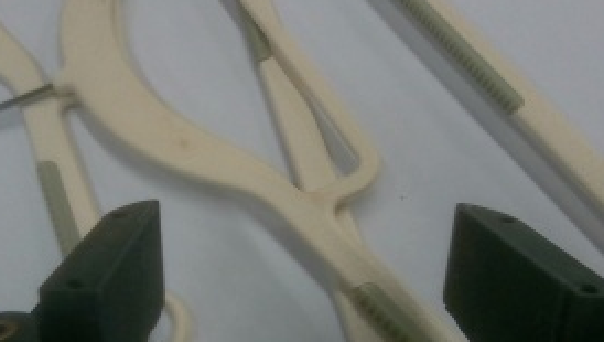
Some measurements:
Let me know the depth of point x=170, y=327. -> 118 mm.
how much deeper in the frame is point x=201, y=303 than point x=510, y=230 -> 37 mm.
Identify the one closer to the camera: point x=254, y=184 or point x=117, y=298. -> Point x=117, y=298.
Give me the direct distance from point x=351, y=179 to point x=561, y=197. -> 63 mm.
